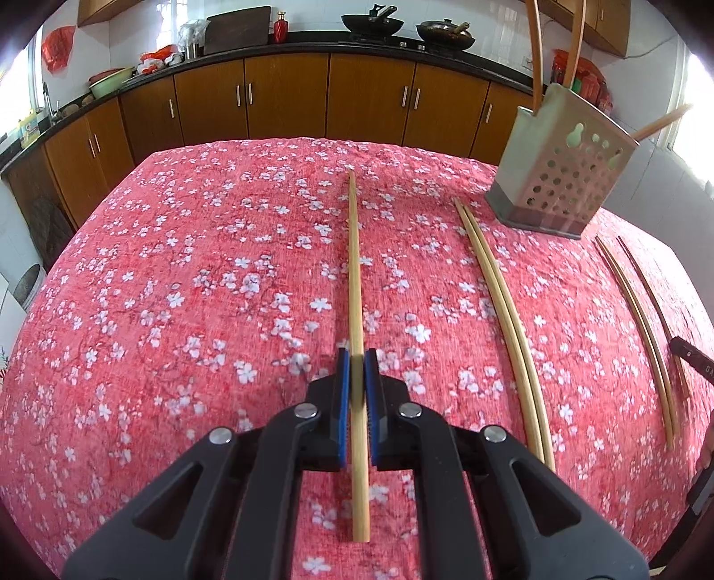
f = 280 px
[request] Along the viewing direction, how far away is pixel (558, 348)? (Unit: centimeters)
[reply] 14.4
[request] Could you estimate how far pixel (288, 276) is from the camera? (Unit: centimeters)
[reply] 15.9
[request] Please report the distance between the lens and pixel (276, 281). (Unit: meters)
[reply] 0.156
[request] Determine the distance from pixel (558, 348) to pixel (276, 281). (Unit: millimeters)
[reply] 187
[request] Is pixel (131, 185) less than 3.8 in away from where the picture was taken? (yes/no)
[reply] No.
